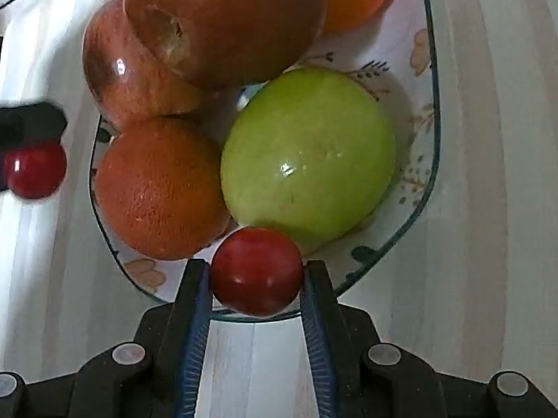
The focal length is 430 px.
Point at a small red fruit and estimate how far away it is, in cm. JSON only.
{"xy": [257, 274], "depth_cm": 11.1}
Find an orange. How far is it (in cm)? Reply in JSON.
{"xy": [160, 198], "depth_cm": 14.5}
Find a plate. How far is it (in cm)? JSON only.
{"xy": [427, 108], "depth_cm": 13.9}
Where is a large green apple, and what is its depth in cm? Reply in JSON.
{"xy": [309, 153], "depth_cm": 12.3}
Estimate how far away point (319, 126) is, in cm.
12.2
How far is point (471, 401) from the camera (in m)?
0.064
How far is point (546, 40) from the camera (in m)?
0.149
